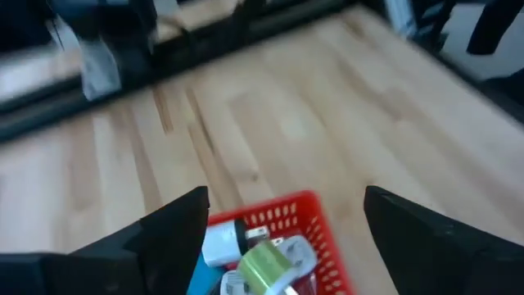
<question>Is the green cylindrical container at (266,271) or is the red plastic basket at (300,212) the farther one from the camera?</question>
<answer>the red plastic basket</answer>
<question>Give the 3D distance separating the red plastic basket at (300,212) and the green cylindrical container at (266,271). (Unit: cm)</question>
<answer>5.7 cm</answer>
